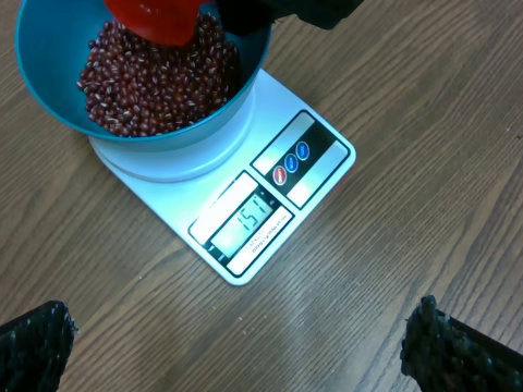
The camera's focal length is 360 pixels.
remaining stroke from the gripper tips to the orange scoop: 20.2 cm.
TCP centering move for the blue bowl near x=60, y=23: 13.6 cm left, 7.4 cm up.
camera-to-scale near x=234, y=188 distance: 28.2 cm.
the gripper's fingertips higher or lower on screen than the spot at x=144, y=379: Higher.
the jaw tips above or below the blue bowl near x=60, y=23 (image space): Below.
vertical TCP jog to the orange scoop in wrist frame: 7.5 cm up.
